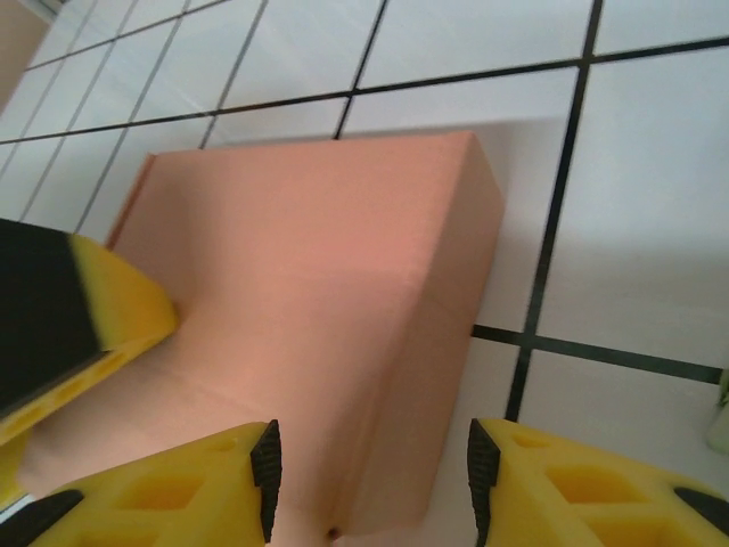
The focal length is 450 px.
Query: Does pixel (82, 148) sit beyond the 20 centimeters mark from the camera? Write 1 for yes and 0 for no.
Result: 1
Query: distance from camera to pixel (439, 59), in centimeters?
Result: It's 18.9 centimeters away.
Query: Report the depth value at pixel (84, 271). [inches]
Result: Close to 4.6 inches.
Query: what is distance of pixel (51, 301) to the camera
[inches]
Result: Pixel (51, 301) sits about 4.3 inches away.
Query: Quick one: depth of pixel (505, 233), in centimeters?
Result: The depth is 14.6 centimeters.
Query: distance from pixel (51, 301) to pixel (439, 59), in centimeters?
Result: 16.6 centimeters or so.
